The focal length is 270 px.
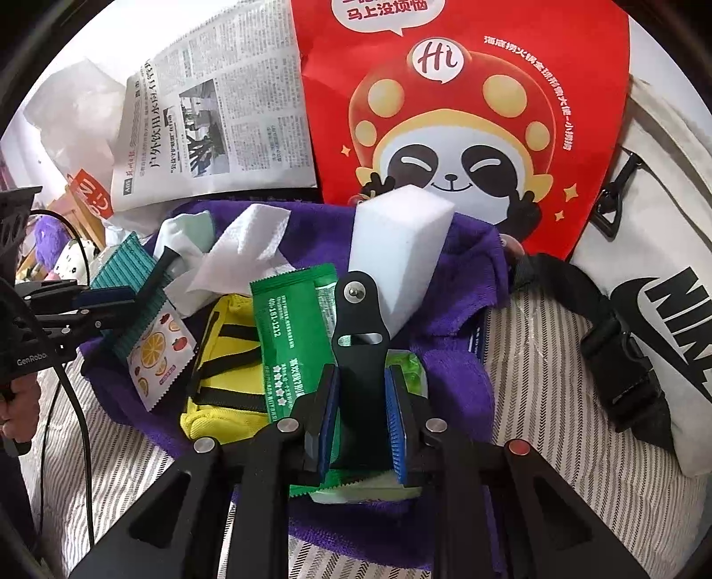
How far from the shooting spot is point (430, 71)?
12.2 centimetres

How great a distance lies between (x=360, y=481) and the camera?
97 mm

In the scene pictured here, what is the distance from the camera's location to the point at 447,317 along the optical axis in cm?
14.8

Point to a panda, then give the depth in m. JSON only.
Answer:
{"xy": [467, 112], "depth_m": 0.133}

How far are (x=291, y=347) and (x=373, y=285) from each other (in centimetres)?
5.2

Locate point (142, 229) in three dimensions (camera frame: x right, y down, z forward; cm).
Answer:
(-32.3, -10.7, 29.8)

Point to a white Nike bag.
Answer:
(659, 267)

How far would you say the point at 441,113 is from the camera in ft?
0.460

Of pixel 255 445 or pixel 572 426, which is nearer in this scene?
pixel 255 445

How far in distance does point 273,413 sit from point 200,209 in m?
0.249

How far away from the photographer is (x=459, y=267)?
6.71 inches

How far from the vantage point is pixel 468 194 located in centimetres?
17.5

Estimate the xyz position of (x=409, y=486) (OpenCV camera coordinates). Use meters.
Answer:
(0.013, 0.052, 0.064)

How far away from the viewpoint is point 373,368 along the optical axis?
4.85 inches

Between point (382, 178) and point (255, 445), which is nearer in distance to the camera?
point (255, 445)

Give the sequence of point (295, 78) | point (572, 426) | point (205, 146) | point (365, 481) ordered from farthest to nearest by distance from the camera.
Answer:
1. point (205, 146)
2. point (295, 78)
3. point (572, 426)
4. point (365, 481)

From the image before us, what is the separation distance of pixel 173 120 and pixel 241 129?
0.350ft

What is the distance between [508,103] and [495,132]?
0.024 metres

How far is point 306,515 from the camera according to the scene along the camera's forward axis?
89 millimetres
